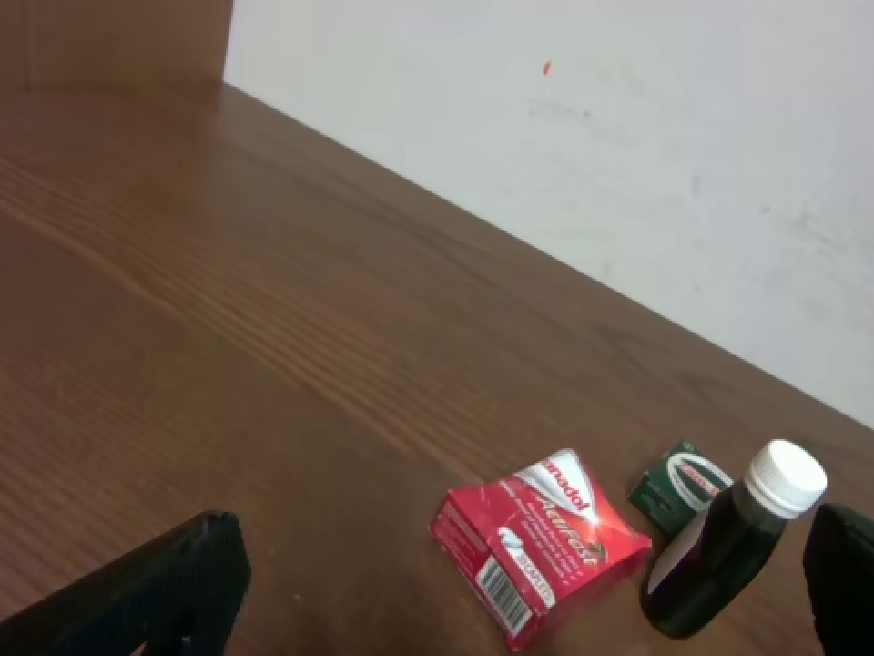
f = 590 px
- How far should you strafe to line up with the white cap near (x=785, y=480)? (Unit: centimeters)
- right: 12.0 cm
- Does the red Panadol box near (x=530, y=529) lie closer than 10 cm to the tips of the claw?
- nope
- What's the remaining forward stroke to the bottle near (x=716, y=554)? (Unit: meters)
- approximately 0.130 m
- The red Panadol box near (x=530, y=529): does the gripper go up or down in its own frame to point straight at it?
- down
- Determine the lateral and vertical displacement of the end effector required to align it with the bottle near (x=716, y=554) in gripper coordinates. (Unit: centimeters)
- right: 9.5 cm, down: 14.2 cm
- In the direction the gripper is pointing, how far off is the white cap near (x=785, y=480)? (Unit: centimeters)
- approximately 13.1 cm
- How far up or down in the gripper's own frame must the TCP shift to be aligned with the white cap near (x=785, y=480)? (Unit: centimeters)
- down: 9.9 cm
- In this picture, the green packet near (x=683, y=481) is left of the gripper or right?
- right
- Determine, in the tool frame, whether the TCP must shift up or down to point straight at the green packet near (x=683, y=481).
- down
